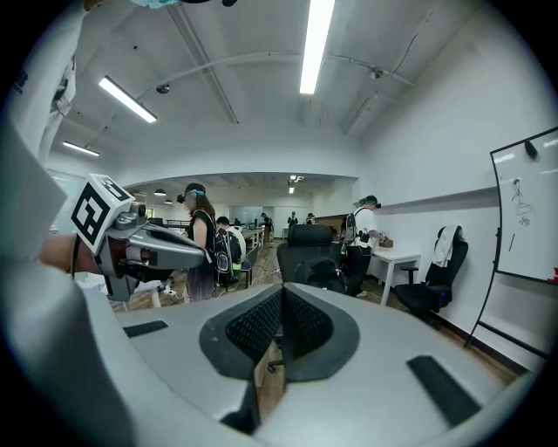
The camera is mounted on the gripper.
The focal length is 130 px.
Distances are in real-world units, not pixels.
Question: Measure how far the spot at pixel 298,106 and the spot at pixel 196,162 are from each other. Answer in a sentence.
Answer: They're about 8 ft apart.

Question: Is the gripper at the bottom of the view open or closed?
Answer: Closed, or nearly so

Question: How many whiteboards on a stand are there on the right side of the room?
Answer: There is one whiteboard on the right.

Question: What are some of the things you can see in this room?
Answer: People, office chairs, a white table, a whiteboard, ceiling lights and a gripper

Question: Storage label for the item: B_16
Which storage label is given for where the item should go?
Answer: The item should go to B_16.

